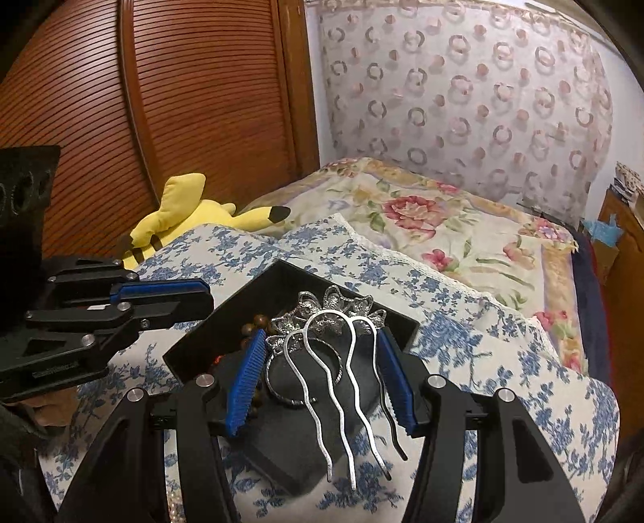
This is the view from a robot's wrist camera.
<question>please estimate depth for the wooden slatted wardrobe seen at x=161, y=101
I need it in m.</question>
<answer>0.543 m.</answer>
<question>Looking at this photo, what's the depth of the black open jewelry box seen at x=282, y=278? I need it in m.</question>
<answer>0.213 m.</answer>
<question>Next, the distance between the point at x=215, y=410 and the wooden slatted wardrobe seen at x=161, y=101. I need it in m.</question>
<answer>0.916 m.</answer>
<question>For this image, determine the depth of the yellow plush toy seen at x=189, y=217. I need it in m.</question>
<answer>0.571 m.</answer>
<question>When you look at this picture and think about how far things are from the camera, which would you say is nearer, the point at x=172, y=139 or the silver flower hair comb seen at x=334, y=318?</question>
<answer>The silver flower hair comb seen at x=334, y=318.</answer>
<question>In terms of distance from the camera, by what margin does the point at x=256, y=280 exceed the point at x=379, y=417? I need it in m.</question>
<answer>0.040 m.</answer>
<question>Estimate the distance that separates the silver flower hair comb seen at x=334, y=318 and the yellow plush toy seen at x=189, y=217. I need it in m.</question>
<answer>0.589 m.</answer>
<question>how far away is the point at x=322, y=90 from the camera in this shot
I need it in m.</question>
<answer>1.704 m.</answer>
